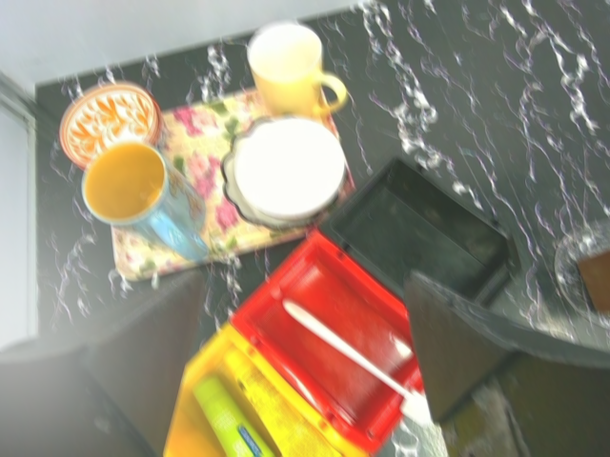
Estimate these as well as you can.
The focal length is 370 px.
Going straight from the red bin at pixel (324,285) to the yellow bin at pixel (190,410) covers 19.1 centimetres.
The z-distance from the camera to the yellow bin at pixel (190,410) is 38.3 centimetres.
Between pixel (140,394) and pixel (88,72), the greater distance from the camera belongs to pixel (88,72).
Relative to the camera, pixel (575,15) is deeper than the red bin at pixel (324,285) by 9.0 centimetres.
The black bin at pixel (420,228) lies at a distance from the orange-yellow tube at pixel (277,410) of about 25.0 centimetres.
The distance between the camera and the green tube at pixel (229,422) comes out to 35.4 centimetres.
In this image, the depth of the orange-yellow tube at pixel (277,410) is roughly 35.2 centimetres.
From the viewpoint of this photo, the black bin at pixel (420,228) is 43.2 centimetres away.
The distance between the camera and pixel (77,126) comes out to 44.6 centimetres.
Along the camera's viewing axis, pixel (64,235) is 46.9 centimetres out.
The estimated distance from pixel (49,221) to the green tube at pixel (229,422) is 34.8 centimetres.
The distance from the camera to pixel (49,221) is 47.6 centimetres.
